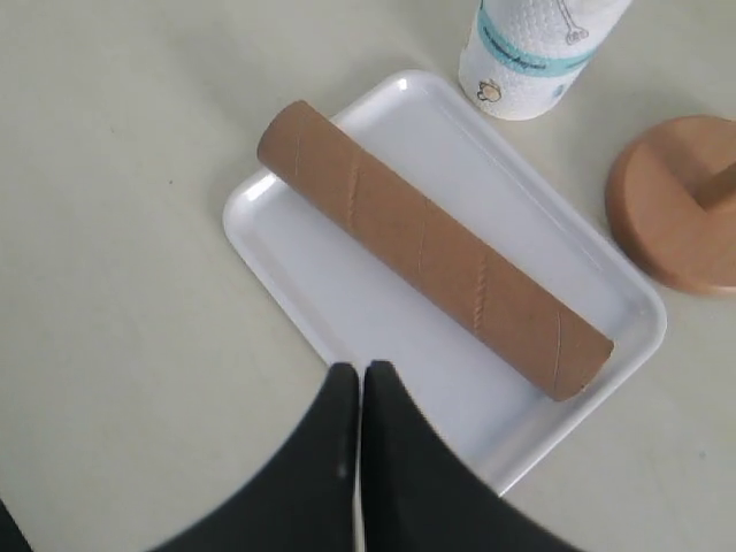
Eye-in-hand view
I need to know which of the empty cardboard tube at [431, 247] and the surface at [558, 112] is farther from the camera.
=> the surface at [558, 112]
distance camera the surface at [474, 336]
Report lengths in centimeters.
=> about 37.5 cm
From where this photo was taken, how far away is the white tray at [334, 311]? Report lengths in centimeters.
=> about 37.9 cm
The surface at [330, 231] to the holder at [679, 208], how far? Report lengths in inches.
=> about 9.2 in
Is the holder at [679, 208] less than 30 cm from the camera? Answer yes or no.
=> no
